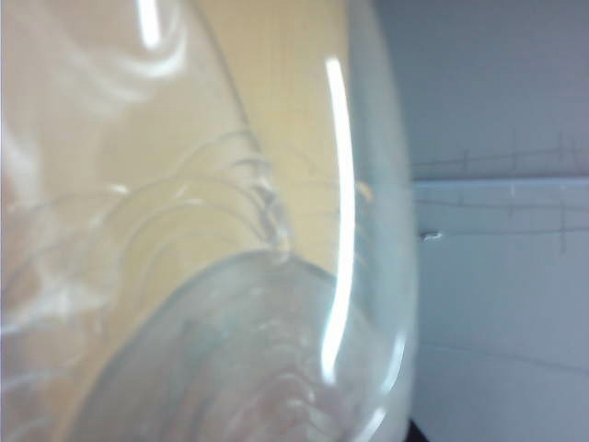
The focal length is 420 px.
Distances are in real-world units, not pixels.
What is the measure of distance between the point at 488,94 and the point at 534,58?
0.608 ft

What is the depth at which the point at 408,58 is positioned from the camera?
1.686 m

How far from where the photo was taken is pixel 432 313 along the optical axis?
1584 mm

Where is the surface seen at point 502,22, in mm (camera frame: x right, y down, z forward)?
(741, -722, 1540)

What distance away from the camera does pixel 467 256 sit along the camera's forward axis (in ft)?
5.082

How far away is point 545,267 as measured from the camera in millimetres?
1438

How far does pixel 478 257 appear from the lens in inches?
60.35

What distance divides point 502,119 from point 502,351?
82.7 centimetres

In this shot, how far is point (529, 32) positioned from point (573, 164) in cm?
49.8

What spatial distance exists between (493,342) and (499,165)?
63.2 centimetres

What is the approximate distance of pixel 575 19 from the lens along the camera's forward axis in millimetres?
1439

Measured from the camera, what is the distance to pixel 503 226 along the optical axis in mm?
1504

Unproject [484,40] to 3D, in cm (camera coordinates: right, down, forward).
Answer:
(68.6, -66.4, 156.3)

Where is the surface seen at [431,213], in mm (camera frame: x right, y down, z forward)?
(507, -25, 1615)

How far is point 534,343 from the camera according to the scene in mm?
1435

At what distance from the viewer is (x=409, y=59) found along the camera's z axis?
66.28 inches

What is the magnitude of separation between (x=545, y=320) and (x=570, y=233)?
30.7cm

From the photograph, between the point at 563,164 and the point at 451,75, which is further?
the point at 451,75

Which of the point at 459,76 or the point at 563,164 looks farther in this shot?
the point at 459,76

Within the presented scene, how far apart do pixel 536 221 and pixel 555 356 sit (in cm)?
45.7
